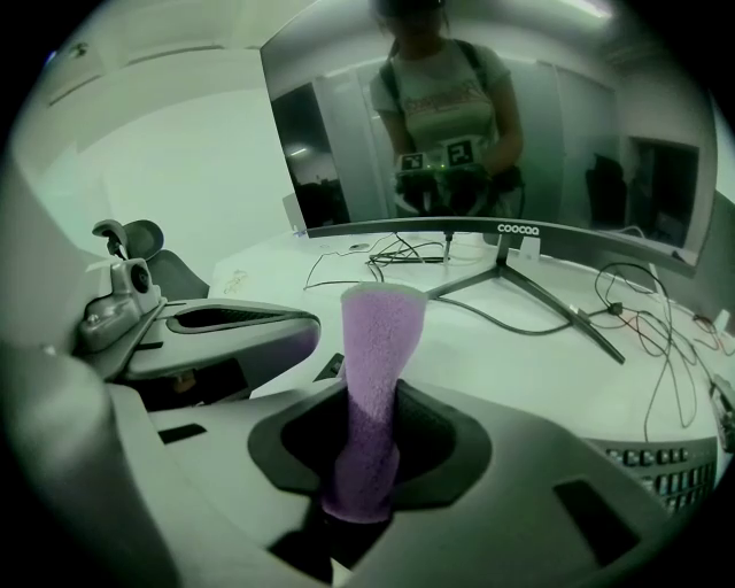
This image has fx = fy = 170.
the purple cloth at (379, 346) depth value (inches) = 3.7
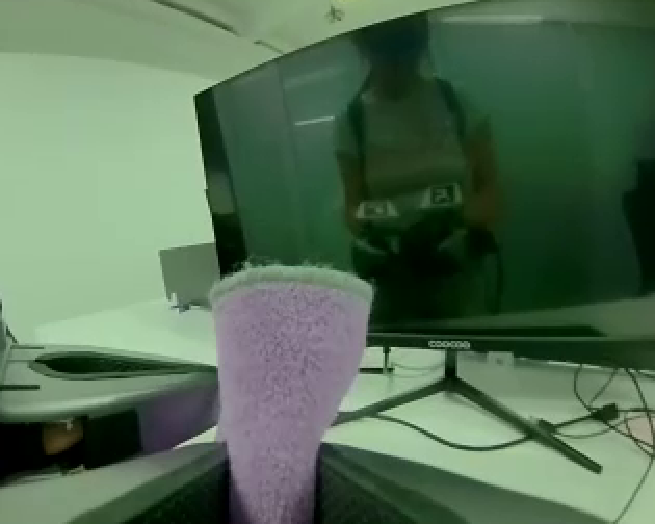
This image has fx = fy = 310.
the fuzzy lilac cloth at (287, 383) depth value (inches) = 3.5
